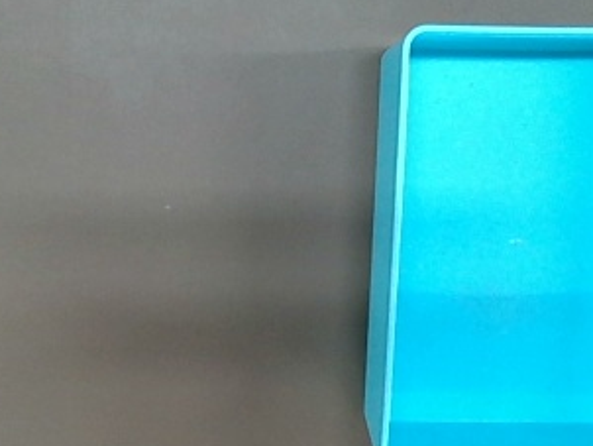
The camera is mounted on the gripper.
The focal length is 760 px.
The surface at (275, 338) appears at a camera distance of 61.3 centimetres.
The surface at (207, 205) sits 58.7 centimetres from the camera.
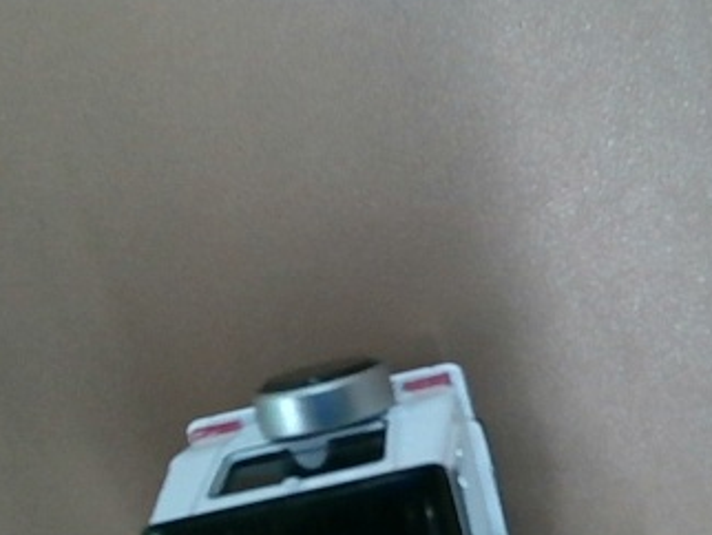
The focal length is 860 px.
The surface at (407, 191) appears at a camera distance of 16.1 centimetres.
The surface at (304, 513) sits 11.4 centimetres from the camera.
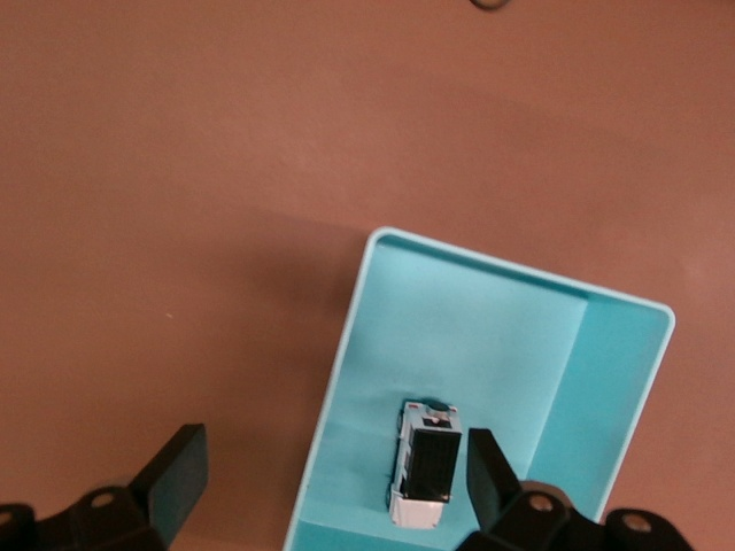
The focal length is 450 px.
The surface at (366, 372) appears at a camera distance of 42.6 centimetres.
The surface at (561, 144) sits 40.6 centimetres from the camera.
